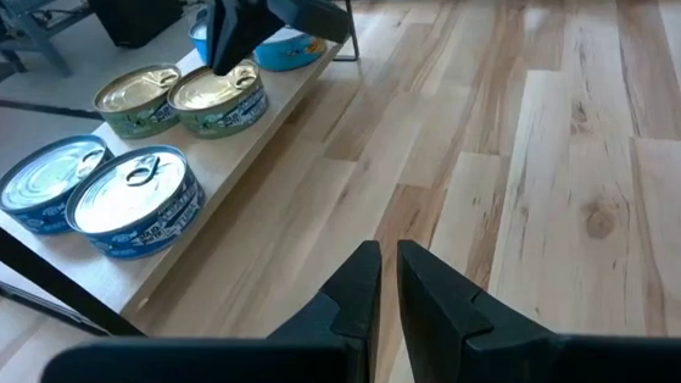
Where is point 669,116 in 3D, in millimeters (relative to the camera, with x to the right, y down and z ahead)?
(282, -64, 324)

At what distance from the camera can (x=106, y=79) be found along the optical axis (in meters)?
2.932

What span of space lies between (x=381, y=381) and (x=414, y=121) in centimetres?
24.9

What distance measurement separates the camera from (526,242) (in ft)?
0.887

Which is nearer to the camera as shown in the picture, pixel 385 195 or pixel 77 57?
pixel 385 195

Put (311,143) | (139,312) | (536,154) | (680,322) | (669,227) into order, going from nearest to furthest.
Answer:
(680,322) < (669,227) < (139,312) < (536,154) < (311,143)

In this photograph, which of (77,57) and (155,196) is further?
(77,57)

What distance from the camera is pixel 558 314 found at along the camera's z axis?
0.232 meters

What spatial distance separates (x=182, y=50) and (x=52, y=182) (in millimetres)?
3090

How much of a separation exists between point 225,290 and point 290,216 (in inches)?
3.09

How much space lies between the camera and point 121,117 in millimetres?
370

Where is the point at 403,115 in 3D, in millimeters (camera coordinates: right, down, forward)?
(65, -78, 402)

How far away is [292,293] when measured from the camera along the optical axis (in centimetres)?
28.2

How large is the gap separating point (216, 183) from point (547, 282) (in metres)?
0.249

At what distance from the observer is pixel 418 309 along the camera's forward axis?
8.1 cm

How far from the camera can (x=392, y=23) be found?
559 millimetres

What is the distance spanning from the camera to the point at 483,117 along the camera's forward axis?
37.4 centimetres

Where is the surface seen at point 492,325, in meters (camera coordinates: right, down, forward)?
(0.024, 0.021, 0.060)

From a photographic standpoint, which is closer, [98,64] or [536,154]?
[536,154]

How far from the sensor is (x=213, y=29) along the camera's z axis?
31.9 cm

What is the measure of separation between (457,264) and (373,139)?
16.0 centimetres

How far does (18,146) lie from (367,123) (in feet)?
9.479

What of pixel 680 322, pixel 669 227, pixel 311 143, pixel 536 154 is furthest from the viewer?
pixel 311 143
